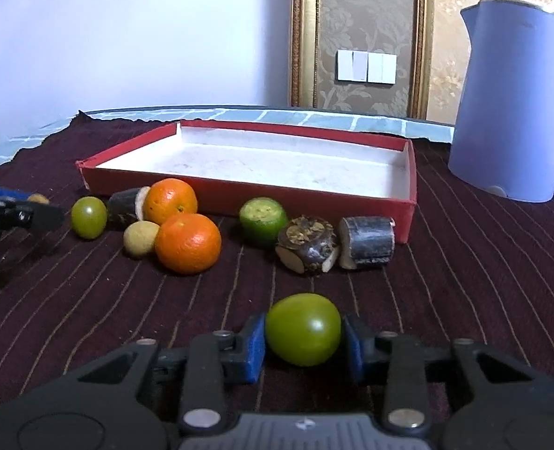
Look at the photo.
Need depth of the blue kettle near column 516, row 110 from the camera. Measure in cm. About 29.1 centimeters.
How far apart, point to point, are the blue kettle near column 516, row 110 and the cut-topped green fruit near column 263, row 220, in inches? Around 11.4 inches, point to point.
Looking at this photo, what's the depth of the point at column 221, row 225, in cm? I'd say 27.3 centimeters.
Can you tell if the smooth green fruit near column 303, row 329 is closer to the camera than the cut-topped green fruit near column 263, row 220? Yes
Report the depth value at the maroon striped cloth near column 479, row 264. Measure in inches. Depth: 8.5 inches.
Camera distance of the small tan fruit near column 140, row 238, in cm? Estimated at 22.7 centimeters.
